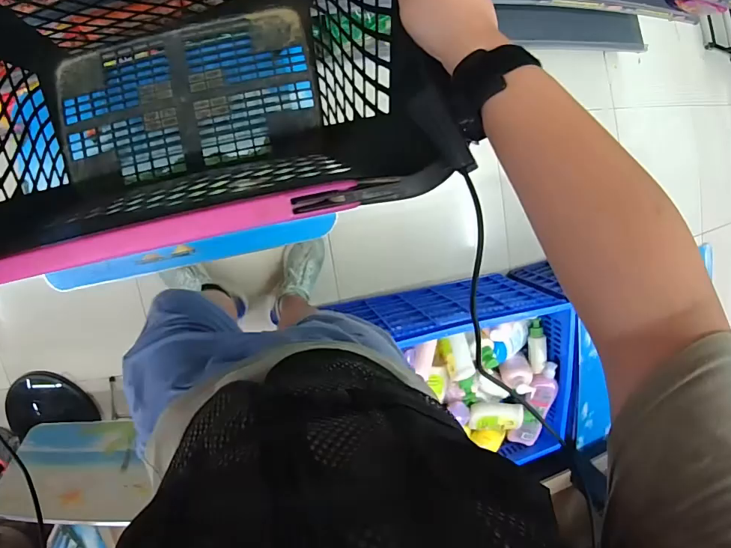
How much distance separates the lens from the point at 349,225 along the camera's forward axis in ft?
4.491

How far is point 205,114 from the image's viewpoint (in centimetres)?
70.5

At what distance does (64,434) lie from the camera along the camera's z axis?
0.915 metres

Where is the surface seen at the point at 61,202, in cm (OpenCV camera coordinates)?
(-45.9, -10.6, 58.4)

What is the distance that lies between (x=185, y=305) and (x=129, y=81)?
400 millimetres

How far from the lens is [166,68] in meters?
0.670

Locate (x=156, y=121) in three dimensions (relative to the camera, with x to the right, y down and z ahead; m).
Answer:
(-0.345, -0.257, 0.686)

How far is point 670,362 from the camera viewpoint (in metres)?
0.209

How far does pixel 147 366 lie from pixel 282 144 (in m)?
0.422

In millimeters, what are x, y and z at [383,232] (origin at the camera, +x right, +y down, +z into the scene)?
(56, -126, 1421)

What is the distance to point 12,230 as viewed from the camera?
453 millimetres

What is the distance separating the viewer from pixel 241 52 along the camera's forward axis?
702mm

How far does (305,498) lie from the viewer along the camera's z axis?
0.234 metres

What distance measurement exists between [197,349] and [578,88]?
1784mm

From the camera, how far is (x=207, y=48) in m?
0.683
